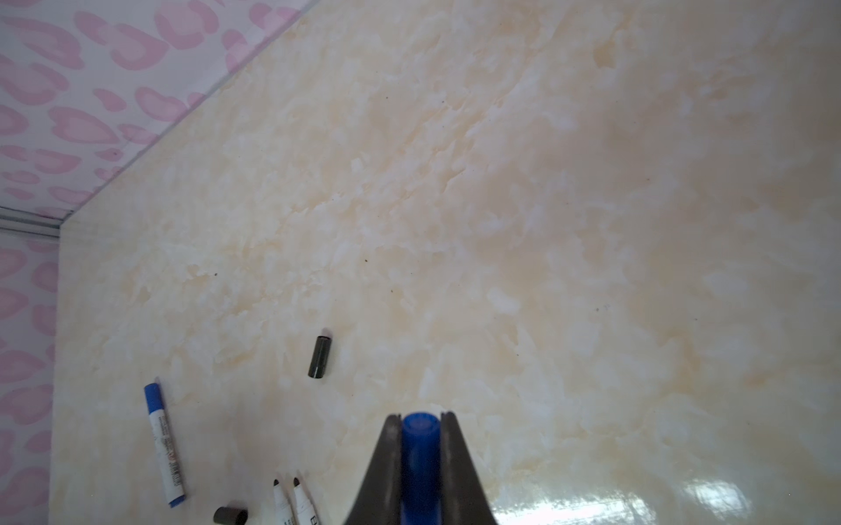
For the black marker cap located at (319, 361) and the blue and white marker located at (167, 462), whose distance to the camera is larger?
blue and white marker
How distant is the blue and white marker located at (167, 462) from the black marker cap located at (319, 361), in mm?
244
